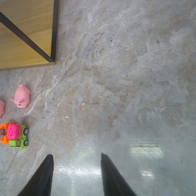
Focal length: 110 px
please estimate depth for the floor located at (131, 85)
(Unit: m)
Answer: approximately 0.21 metres
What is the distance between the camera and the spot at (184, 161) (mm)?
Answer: approximately 184 millimetres
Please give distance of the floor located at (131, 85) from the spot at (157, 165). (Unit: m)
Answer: approximately 0.12 metres
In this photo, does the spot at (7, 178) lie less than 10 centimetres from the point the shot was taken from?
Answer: no
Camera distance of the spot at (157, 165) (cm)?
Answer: approximately 19 centimetres
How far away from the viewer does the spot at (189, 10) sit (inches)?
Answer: approximately 8 inches
